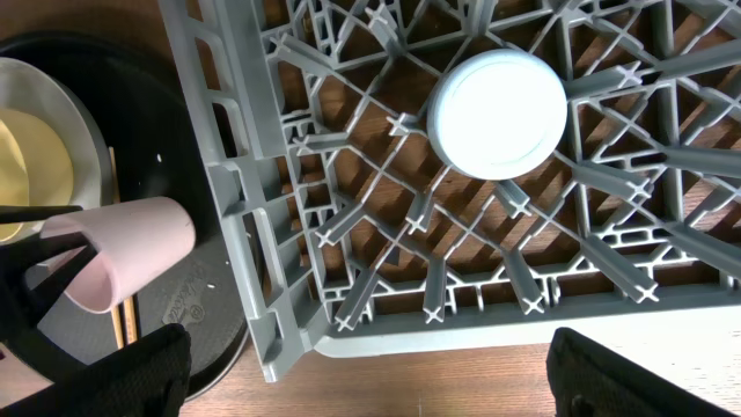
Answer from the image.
**In this image, how far are the gripper's fingertips from the pink cup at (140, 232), in millimeters? Answer in JSON.**
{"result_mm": 244}

